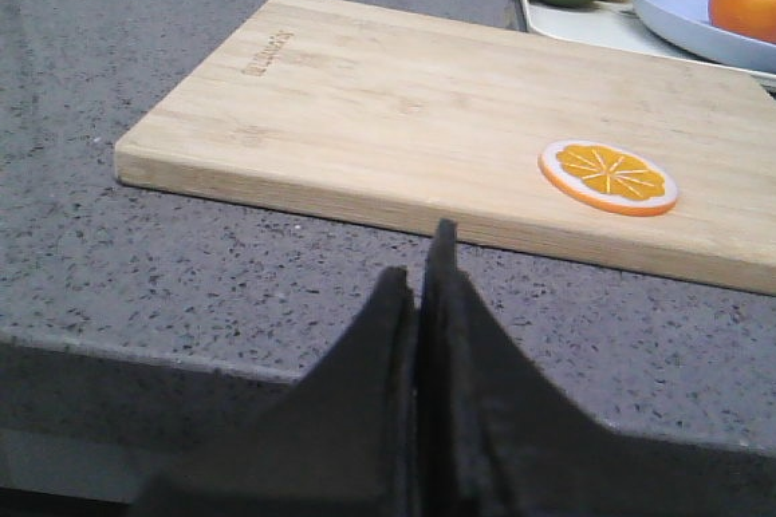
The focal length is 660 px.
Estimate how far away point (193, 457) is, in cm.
6.1
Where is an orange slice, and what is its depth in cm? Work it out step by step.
Location: (603, 176)
Edge pixels: (541, 155), (676, 200)
Size in pixels = √((676 - 541)² + (200 - 155)²) = 142 px
True size ≈ 5.8 cm
Distance from the camera = focal length · true size / size in pixels = 660 · 5.8 / 142 = 27.0 cm
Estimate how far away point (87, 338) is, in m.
0.186
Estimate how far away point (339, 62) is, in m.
0.355
